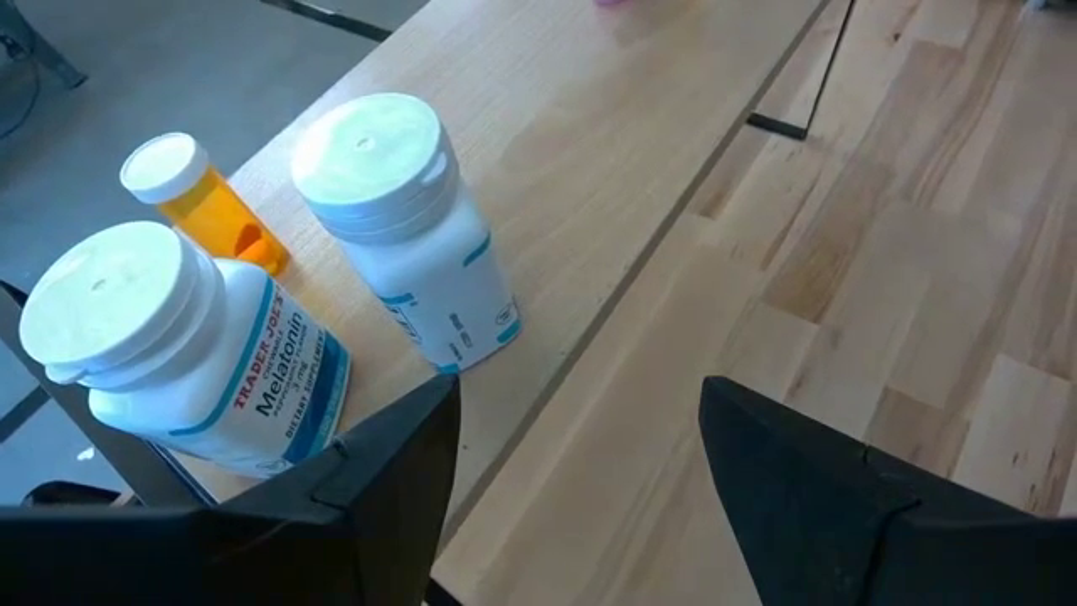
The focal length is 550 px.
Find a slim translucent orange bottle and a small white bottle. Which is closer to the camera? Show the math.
Slim translucent orange bottle: at (170, 177), depth ~ 17.6 cm
Small white bottle: at (376, 170), depth ~ 12.9 cm
Comparison: 12.9 < 17.6
Closer to the camera: small white bottle
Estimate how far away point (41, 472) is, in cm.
133.3
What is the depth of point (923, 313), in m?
0.327
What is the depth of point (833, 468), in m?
0.068
